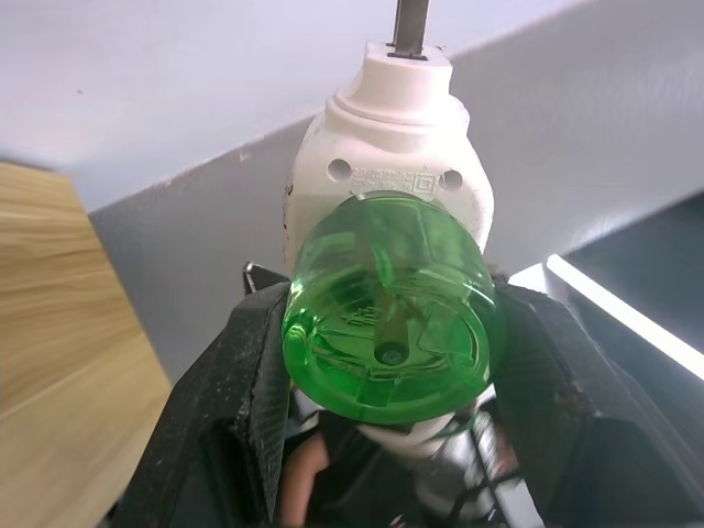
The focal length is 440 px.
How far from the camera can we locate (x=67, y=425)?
12.11 inches

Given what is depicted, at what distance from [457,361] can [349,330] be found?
0.068ft

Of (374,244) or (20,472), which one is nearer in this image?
(374,244)

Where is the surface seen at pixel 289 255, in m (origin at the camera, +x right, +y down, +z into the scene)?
(-0.014, -0.001, 0.108)

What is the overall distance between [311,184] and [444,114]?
0.105 feet

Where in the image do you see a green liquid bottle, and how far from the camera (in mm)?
(384, 308), 76 mm

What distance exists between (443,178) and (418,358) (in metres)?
0.039

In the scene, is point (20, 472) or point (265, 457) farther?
point (20, 472)

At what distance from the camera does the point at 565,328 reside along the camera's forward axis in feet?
0.229

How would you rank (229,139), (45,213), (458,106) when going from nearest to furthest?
1. (458,106)
2. (45,213)
3. (229,139)

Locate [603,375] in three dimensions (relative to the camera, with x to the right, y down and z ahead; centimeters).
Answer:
(3.7, 1.7, 6.2)

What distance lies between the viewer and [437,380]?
0.271ft

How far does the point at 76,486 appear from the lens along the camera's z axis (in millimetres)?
291

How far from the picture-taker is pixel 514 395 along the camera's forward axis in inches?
3.03

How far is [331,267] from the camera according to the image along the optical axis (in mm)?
78

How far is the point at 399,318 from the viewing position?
0.250 ft

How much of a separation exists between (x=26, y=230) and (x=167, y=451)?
15.64 inches

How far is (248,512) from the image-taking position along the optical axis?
0.065 meters
